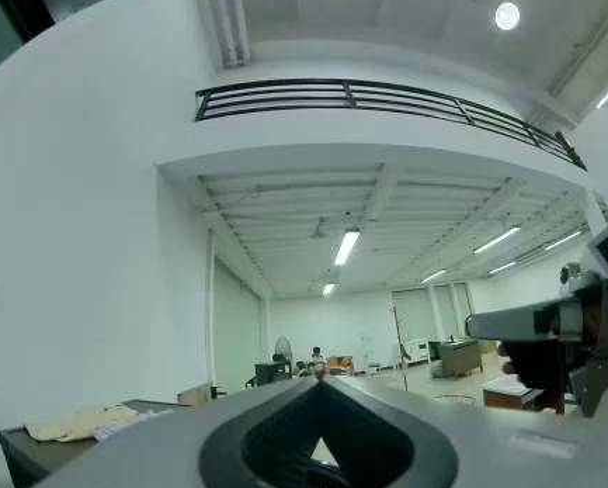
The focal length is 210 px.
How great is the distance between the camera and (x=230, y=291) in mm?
3511

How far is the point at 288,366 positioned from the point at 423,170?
10.366 ft

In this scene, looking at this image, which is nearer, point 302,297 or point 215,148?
point 215,148

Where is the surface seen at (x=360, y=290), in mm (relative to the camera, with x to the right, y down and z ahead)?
(1482, 1204, 5344)

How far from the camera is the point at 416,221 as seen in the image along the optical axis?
3076 mm

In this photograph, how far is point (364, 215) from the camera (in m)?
2.825

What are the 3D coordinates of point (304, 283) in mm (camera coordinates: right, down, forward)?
(-2, 958, 5096)

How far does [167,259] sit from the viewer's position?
1560mm

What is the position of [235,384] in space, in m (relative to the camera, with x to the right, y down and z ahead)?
(-1.154, 2.253, 2.904)

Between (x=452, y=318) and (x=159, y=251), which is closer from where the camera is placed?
(x=159, y=251)

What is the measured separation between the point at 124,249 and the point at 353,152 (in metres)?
1.733

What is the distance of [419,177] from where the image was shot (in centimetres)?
227.5

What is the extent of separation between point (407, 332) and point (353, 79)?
5.325 metres

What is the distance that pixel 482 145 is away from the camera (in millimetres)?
1642

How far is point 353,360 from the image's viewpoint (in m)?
4.678

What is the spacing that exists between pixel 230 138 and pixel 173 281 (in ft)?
4.052

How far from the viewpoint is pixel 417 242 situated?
3.964 meters

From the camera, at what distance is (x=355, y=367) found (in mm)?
4603

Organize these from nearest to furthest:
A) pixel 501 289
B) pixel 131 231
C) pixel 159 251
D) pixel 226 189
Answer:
pixel 131 231 → pixel 159 251 → pixel 226 189 → pixel 501 289

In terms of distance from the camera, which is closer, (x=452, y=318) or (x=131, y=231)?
(x=131, y=231)

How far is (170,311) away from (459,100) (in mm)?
4102

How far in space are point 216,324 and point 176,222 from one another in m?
1.621

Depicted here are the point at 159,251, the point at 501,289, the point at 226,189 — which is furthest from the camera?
the point at 501,289
